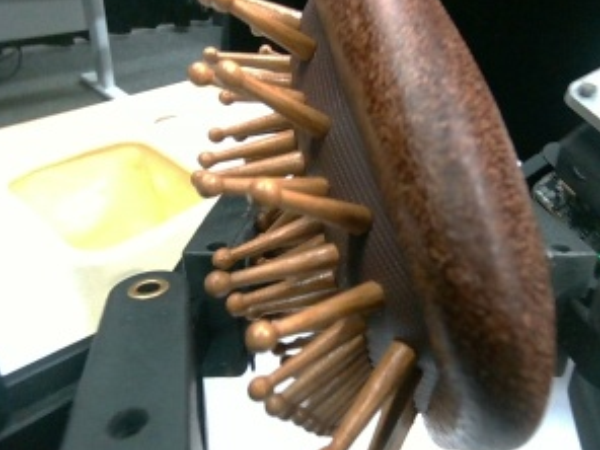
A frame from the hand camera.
**Tell me the distance between the camera and the spot at (53, 41).**
around 1.99 meters

**Tell me the distance between the camera and the spot at (17, 80).**
around 1.78 meters

**Tell me the distance between the camera and the spot at (122, 254).**
around 0.19 meters

**Tell me the distance between the camera and the spot at (215, 313).**
around 0.09 meters

**Tell me the distance between the camera and the spot at (9, 240).**
around 0.33 meters

**Tell me the distance between the camera and the spot at (7, 53).**
around 1.89 meters

